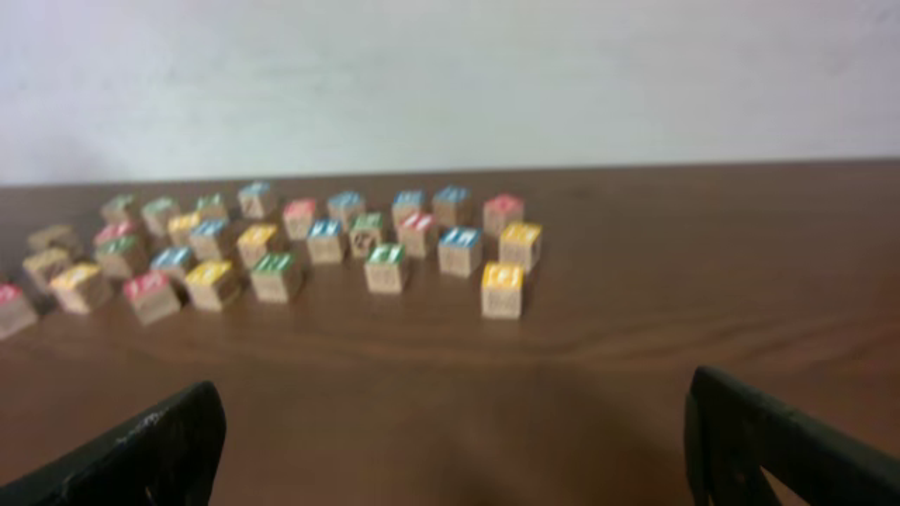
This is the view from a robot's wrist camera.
1. After giving the photo a quarter turn to the left, is the gripper above or below the green block near (388, 253)?
above
2. Would a rightward sideways sweep of the gripper, in the camera's view, be the direction that could clip the green block near (388, 253)?
no
